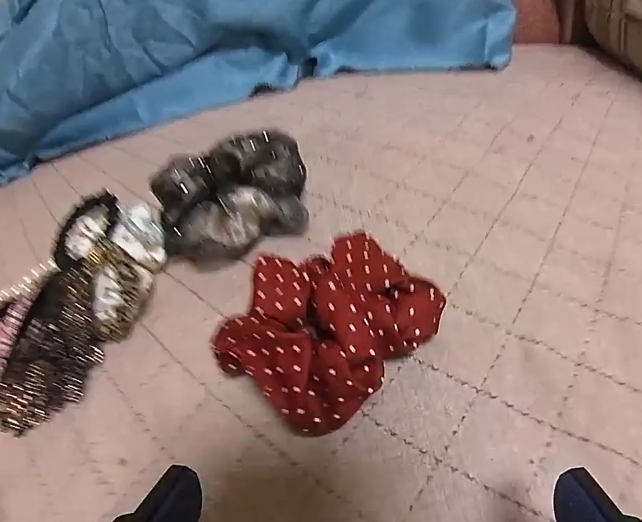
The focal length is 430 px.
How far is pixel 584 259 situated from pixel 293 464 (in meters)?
0.175

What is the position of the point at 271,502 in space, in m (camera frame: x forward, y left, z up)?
(0.140, 0.021, -0.088)

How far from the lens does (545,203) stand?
0.230 metres

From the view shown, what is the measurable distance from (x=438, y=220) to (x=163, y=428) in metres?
0.180

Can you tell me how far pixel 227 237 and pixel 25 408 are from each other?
0.150 m

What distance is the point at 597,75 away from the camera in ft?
1.273

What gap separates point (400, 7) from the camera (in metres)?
0.448

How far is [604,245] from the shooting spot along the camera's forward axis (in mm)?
197

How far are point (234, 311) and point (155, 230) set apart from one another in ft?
0.272

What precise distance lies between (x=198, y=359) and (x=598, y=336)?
0.620 feet

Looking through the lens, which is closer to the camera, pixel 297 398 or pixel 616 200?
pixel 297 398

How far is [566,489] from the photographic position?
0.083 meters

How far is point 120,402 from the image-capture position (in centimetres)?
19.1

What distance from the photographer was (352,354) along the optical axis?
0.487ft

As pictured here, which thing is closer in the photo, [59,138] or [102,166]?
[102,166]

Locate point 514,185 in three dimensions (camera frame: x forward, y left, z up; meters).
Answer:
(0.247, -0.119, 0.052)

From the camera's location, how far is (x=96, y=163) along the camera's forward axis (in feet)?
1.407

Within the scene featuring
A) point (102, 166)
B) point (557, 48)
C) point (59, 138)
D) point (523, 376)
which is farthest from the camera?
point (59, 138)

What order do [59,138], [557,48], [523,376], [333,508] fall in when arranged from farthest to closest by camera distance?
[59,138]
[557,48]
[523,376]
[333,508]

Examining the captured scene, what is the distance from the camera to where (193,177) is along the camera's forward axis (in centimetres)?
25.2

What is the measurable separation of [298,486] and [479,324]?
0.342 feet

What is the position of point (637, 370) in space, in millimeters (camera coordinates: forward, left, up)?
(140, -134, -41)
